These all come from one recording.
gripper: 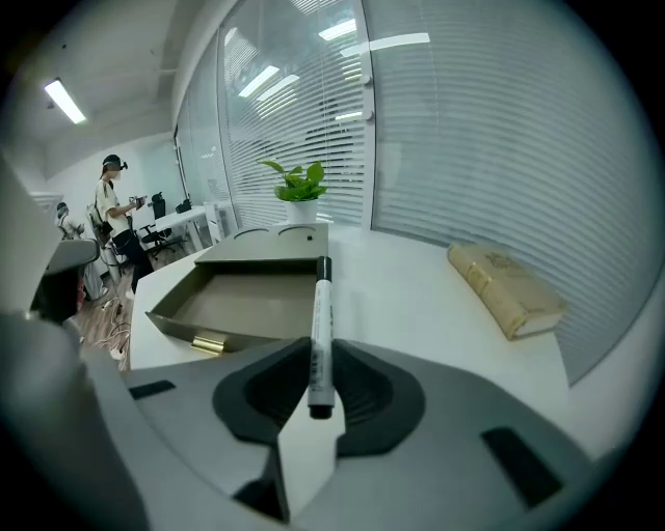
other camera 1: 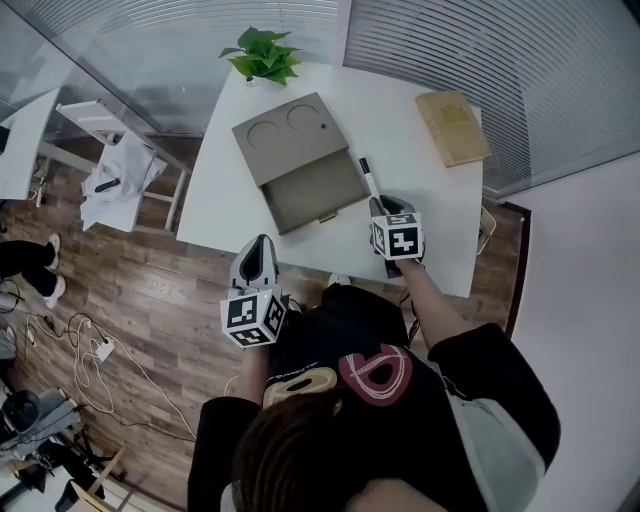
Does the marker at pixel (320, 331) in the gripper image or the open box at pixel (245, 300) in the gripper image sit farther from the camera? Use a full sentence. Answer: Of the marker at pixel (320, 331) in the gripper image and the open box at pixel (245, 300) in the gripper image, the camera is farther from the open box.
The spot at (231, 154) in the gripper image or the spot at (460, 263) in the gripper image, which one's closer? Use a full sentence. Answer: Of the spot at (460, 263) in the gripper image and the spot at (231, 154) in the gripper image, the camera is closer to the spot at (460, 263) in the gripper image.
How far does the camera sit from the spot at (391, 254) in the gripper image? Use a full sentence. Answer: The spot at (391, 254) in the gripper image sits 334 millimeters from the camera.
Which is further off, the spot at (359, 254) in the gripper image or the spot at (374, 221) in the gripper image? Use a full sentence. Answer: Comparing the spot at (359, 254) in the gripper image with the spot at (374, 221) in the gripper image, the object at greater depth is the spot at (374, 221) in the gripper image.
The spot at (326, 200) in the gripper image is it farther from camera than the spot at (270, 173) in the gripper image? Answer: No.
